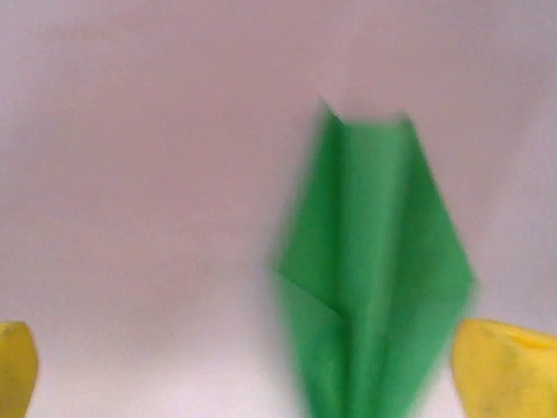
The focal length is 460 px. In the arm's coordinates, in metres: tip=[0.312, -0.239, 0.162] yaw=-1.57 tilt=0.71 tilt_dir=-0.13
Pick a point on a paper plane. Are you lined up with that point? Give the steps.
Paper plane: at (375, 280)
Where the gripper would land if lowered vertically: (212, 312)
Error right in the picture ~ 0.086 m
Error up in the picture ~ 0.015 m
Picture right, in the arm's axes = (cos(yaw), sin(yaw)) = (cos(-1.57), sin(-1.57)) = (0.001, -1.000)
Picture up, in the arm's axes = (-sin(yaw), cos(yaw)) = (1.000, 0.001)
Move = error right * picture right + error up * picture up = 0.086 * (0.001, -1.000) + 0.015 * (1.000, 0.001) = (0.015, -0.086) m
Goal = tip + move = (0.312, -0.239) + (0.015, -0.086) = (0.327, -0.325) m
Length of the move = sqrt(0.015**2 + (-0.086)**2) = 0.087 m
Lined up (within 0.02 m)? 0.087 >= 0.02, so no
